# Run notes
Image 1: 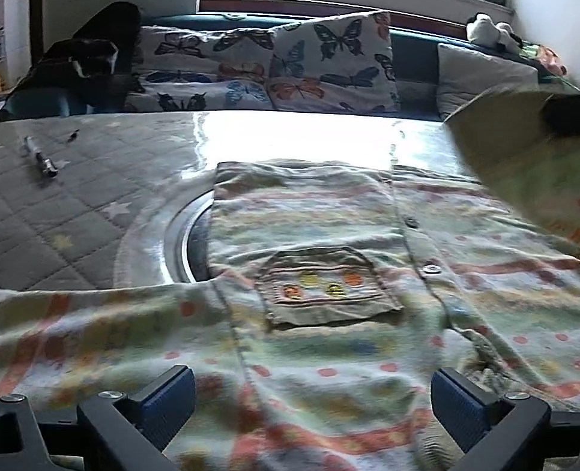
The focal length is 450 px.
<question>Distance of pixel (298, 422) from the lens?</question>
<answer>Around 183 mm.</answer>
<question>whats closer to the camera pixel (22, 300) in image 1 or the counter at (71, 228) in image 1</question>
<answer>Pixel (22, 300) in image 1.</answer>
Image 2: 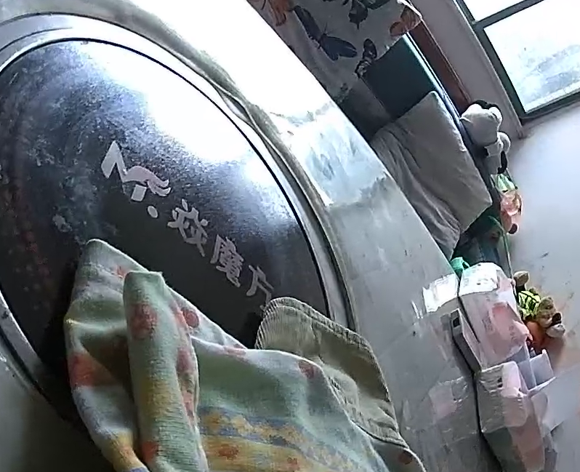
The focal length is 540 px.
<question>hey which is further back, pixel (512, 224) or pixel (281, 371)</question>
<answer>Pixel (512, 224).</answer>
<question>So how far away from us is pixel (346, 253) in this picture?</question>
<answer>Around 392 mm.</answer>
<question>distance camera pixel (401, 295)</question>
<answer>Around 470 mm.</answer>
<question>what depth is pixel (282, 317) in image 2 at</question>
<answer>Around 259 mm.</answer>
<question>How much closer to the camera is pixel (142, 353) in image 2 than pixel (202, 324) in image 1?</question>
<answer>101 mm.</answer>
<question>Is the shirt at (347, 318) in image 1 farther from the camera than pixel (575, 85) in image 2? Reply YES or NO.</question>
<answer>NO.</answer>
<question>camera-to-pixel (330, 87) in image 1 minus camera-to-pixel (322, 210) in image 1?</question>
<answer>Around 1489 mm.</answer>
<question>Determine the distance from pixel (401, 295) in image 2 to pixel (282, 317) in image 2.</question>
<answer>Around 235 mm.</answer>
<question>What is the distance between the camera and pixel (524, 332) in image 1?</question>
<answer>Around 254 mm.</answer>
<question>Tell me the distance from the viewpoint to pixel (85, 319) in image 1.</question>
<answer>Around 233 mm.</answer>
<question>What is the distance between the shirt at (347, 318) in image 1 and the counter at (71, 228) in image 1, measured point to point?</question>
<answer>Around 226 mm.</answer>
